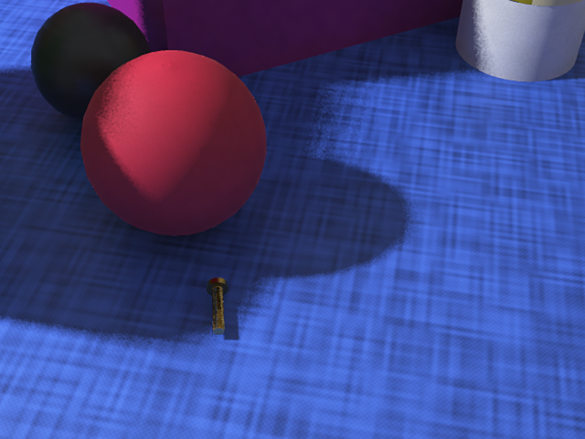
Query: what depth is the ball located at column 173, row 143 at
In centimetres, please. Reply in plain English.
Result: The ball located at column 173, row 143 is at a depth of 25.9 centimeters.
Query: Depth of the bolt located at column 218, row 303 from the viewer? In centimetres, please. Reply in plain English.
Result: The bolt located at column 218, row 303 sits 27.4 centimeters from the camera.
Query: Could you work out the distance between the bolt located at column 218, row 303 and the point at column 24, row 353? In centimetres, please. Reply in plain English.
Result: A straight line from the bolt located at column 218, row 303 to the point at column 24, row 353 would be 6.6 centimeters long.
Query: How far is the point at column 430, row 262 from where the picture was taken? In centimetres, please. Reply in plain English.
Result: Seen from the camera, the point at column 430, row 262 lies at a depth of 29.6 centimeters.
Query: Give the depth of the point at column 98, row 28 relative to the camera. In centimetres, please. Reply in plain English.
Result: The z-distance from the camera to the point at column 98, row 28 is 32.2 centimeters.
